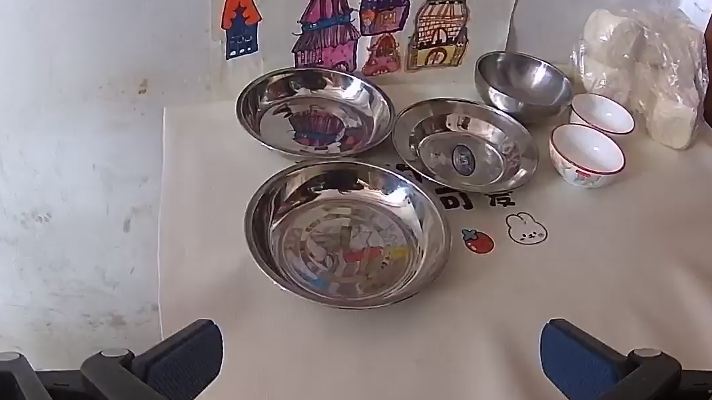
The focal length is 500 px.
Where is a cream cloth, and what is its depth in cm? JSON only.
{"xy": [609, 277], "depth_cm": 41.4}
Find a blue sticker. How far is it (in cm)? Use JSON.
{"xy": [465, 164], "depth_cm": 51.0}
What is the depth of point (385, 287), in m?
0.36
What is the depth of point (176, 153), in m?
0.47
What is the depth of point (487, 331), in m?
0.37
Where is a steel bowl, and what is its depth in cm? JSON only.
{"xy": [521, 83], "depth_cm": 58.7}
